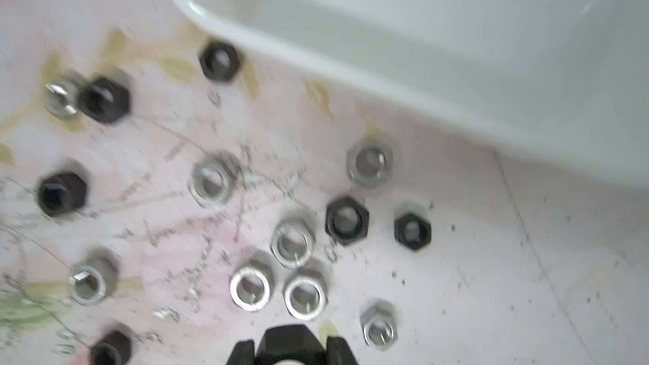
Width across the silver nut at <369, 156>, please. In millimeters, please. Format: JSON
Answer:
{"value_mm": 27}
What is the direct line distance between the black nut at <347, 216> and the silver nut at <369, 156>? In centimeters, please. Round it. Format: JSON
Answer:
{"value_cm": 4}
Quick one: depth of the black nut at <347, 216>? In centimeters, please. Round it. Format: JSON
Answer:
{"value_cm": 19}
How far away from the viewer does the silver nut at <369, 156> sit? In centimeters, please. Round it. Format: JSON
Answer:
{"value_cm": 18}
